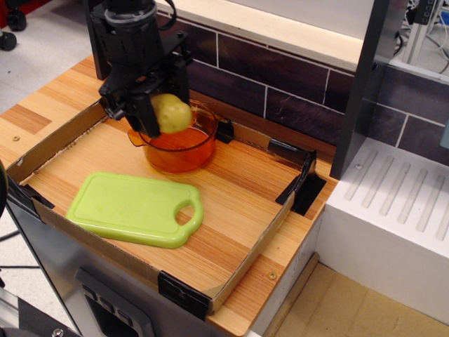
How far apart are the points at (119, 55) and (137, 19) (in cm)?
4.6
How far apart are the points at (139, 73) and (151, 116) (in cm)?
4.0
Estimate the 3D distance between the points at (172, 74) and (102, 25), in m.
0.07
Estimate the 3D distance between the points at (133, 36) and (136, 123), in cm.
8.7
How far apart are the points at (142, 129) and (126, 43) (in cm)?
8.2
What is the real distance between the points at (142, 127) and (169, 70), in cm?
5.7
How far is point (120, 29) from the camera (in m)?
0.33
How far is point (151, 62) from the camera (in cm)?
35.1
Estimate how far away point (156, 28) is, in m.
0.34
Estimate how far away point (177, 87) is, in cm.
39.0
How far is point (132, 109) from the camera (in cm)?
35.6
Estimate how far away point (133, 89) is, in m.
0.35
